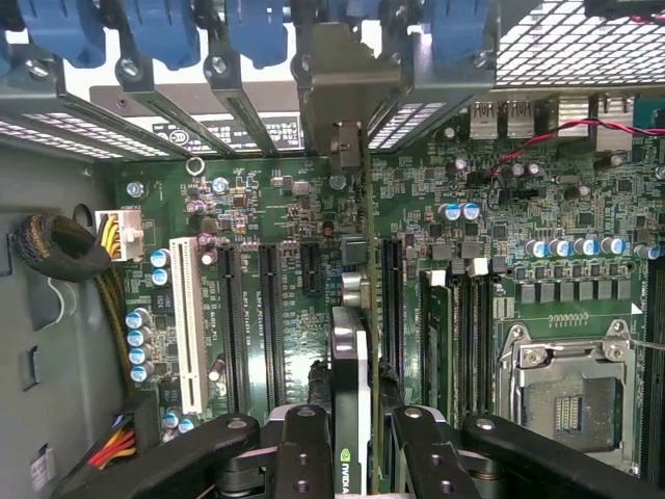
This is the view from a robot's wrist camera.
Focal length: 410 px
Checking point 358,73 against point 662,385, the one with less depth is point 358,73.
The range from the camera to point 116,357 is 208 mm.
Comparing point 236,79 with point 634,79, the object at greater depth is point 634,79.
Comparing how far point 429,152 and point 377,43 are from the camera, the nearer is point 377,43.
